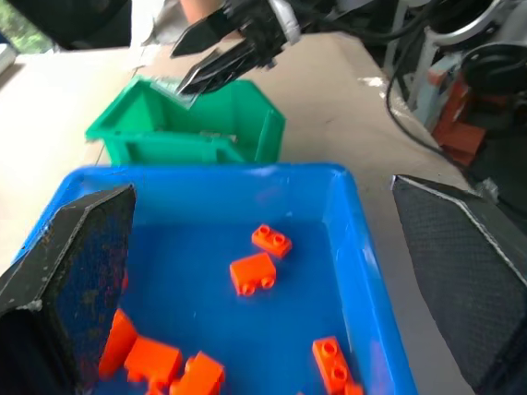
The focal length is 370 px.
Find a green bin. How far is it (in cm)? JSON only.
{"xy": [233, 125], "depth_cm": 40.4}
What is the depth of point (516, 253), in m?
0.061
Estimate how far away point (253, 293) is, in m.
0.265
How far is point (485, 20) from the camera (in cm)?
28.9
